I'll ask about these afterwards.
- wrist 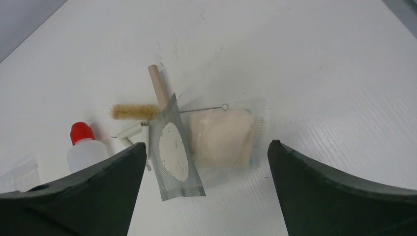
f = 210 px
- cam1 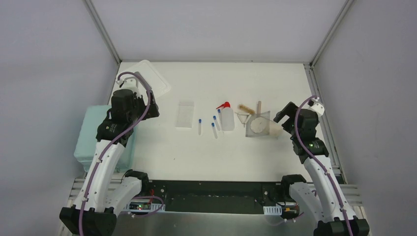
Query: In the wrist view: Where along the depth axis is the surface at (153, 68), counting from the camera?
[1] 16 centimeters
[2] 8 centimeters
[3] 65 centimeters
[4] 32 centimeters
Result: [4] 32 centimeters
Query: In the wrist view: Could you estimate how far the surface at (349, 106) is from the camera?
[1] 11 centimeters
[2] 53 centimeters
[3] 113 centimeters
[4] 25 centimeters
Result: [4] 25 centimeters
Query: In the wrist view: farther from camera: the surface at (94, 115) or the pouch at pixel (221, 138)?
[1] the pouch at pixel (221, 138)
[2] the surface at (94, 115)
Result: [2] the surface at (94, 115)
